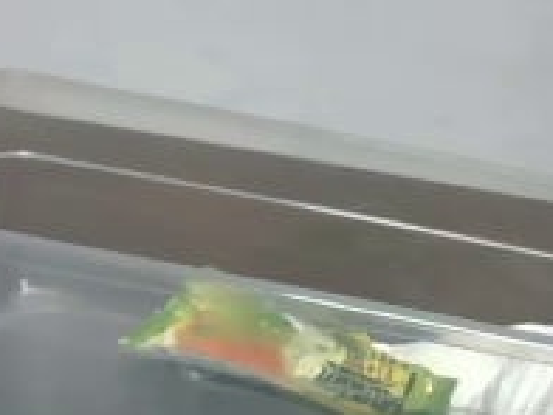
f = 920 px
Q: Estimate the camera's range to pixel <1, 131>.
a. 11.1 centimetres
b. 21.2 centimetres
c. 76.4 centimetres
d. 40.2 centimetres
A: d
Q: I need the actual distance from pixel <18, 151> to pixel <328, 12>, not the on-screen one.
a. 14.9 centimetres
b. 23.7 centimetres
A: b
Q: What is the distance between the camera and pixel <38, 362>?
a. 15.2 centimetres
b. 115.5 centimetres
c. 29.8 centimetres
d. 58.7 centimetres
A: c
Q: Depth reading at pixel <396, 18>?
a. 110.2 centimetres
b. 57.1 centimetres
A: b
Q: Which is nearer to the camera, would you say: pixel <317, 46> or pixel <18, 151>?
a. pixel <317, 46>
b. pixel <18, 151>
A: b
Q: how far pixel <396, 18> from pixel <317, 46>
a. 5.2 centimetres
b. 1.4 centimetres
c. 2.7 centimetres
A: a
